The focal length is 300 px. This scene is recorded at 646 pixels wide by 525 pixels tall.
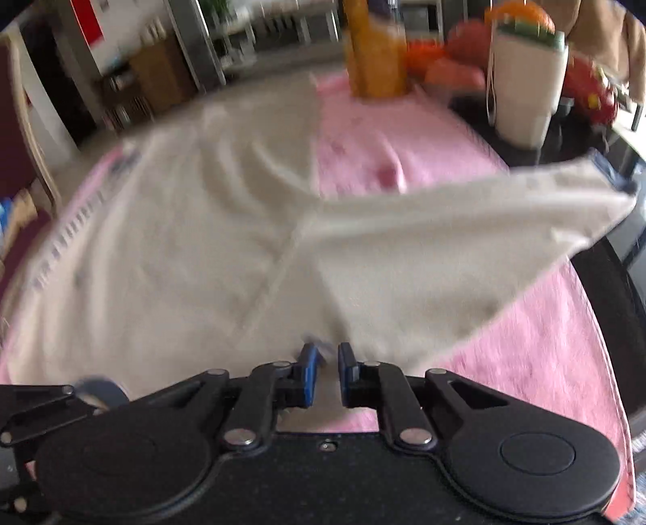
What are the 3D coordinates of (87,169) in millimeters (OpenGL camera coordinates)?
(-1920, 869, -1675)

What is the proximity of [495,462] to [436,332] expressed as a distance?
136 millimetres

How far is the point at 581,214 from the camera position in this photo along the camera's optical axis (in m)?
0.206

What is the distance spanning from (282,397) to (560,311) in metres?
0.191

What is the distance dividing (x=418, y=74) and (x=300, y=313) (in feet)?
1.172

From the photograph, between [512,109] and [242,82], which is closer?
[512,109]

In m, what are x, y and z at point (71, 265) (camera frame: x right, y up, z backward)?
(-0.350, 0.019, -0.294)

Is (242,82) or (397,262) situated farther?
(242,82)

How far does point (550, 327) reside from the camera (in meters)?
0.159

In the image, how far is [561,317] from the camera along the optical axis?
0.161 metres

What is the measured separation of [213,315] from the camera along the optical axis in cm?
20.9

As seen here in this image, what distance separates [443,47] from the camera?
29.9 cm

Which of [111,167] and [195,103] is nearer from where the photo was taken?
[111,167]

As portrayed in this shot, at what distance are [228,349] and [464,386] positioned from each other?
0.158 metres

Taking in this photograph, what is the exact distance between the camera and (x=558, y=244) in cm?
19.3

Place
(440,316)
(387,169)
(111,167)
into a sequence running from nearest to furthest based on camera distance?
1. (440,316)
2. (387,169)
3. (111,167)

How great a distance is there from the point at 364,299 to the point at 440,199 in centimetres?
11.7

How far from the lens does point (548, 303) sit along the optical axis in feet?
0.553

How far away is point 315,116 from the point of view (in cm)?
36.9

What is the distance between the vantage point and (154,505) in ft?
0.105

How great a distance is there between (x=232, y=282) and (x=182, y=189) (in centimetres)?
18.2

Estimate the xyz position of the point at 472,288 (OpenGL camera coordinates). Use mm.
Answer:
(97, -6, -187)

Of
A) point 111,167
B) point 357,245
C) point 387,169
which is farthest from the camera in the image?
point 111,167
